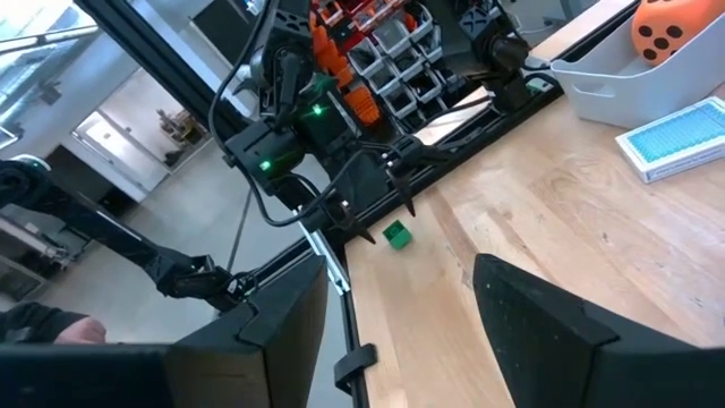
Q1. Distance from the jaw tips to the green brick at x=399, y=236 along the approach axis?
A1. The green brick at x=399, y=236: 37.3 centimeters.

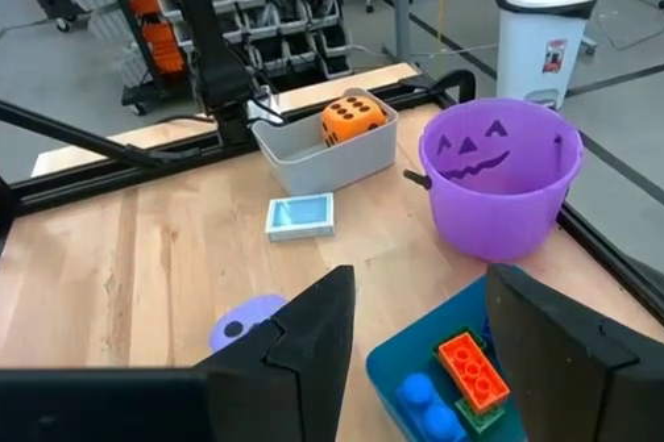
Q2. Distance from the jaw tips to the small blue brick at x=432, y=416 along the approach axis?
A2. The small blue brick at x=432, y=416: 16.1 centimeters.

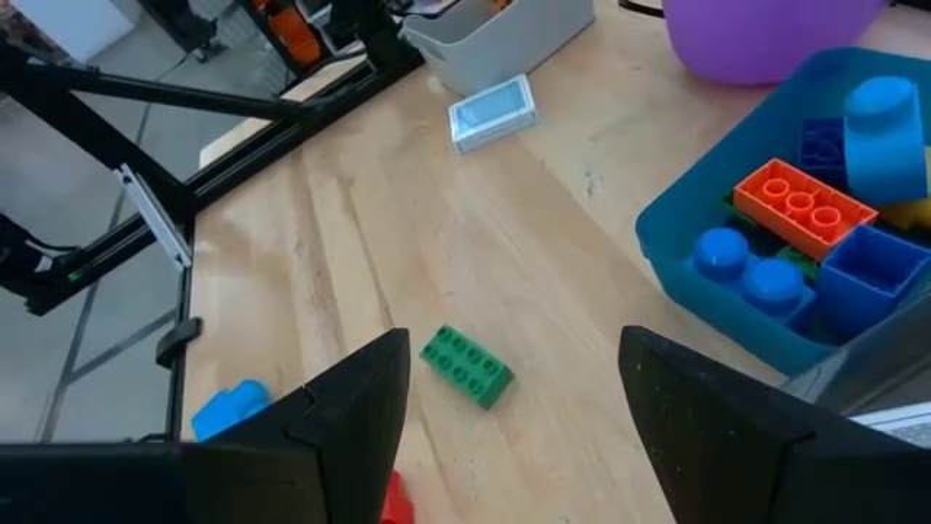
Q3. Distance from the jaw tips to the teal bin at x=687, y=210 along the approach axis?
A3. The teal bin at x=687, y=210: 19.6 centimeters.

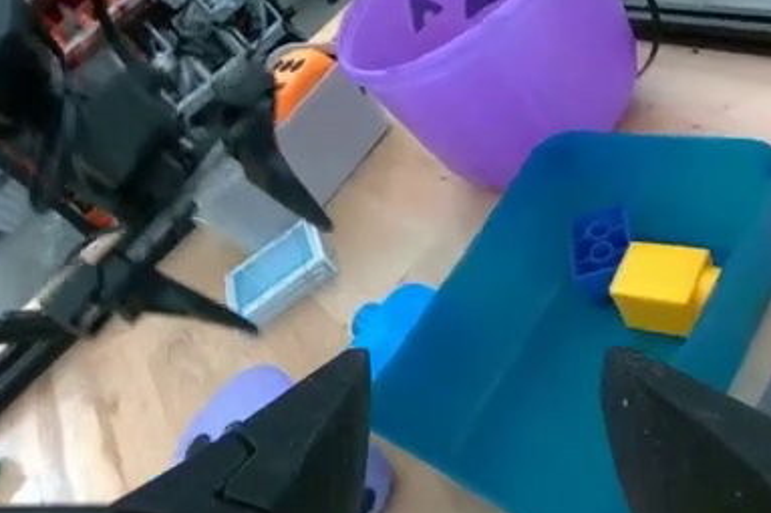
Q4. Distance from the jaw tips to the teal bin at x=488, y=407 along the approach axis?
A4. The teal bin at x=488, y=407: 19.5 centimeters.

